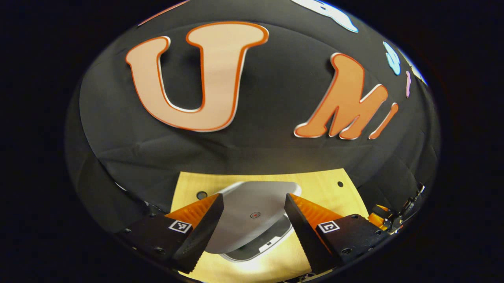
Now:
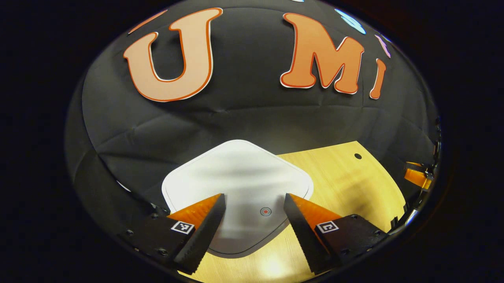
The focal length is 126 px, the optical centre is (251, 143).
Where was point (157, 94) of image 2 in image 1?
[167, 118]
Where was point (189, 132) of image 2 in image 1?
[195, 154]
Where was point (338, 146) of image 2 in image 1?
[325, 173]
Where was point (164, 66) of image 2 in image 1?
[177, 91]
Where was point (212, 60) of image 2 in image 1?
[236, 105]
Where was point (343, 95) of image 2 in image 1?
[345, 140]
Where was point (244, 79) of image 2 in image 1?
[261, 125]
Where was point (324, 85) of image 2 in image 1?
[331, 135]
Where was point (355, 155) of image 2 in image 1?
[338, 182]
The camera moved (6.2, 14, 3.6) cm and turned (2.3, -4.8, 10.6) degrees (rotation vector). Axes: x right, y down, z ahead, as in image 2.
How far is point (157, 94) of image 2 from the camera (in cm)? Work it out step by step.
Match in image 1: (167, 118)
Lens distortion: too large to triangulate
Estimated depth ≈ 26.2 cm
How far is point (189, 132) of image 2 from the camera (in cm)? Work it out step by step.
Match in image 1: (195, 154)
Lens distortion: too large to triangulate
Estimated depth ≈ 40.2 cm
